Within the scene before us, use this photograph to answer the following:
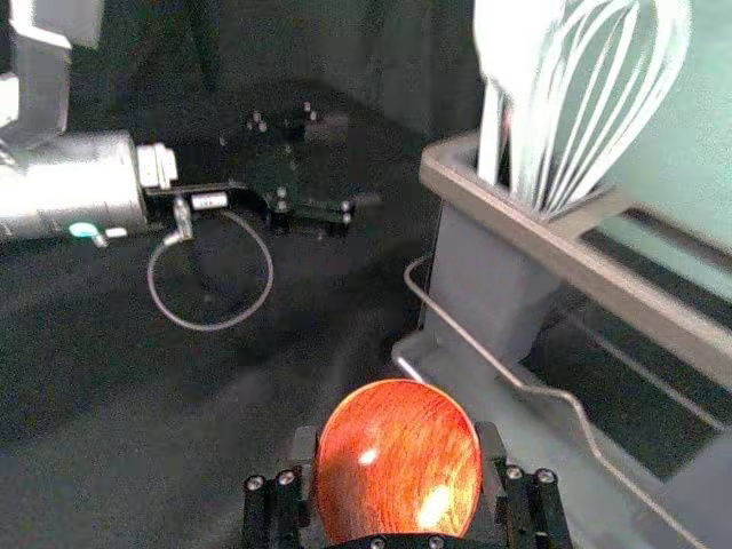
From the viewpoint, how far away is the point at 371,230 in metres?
0.434

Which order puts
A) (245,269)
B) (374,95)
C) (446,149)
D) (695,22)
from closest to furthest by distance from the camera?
(446,149)
(245,269)
(695,22)
(374,95)

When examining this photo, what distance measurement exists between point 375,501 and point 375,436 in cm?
2.1

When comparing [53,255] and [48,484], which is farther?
[53,255]

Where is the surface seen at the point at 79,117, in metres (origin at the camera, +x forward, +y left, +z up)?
(0.590, 0.378, 0.210)

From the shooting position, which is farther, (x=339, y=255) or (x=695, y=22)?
(x=695, y=22)

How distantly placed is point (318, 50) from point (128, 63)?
0.937ft

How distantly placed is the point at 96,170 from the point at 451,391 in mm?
252

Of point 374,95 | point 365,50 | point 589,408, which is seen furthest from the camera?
point 374,95

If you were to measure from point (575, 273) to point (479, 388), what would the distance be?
0.493ft

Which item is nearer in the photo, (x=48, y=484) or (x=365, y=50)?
(x=48, y=484)

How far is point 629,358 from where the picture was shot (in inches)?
13.12

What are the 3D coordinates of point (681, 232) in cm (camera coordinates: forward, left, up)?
(18.6, -13.2, 1.8)

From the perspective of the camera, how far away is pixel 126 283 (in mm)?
373

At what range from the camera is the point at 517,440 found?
27.6 centimetres

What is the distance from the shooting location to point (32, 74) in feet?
0.626

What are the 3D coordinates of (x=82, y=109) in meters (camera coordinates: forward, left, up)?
(0.607, 0.384, 0.227)

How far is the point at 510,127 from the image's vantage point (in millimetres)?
199

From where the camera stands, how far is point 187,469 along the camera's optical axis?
0.877 ft

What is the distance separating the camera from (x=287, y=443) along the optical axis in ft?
0.921

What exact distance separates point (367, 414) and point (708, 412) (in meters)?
0.286

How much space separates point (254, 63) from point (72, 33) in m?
0.571

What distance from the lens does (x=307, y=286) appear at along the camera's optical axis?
14.78 inches
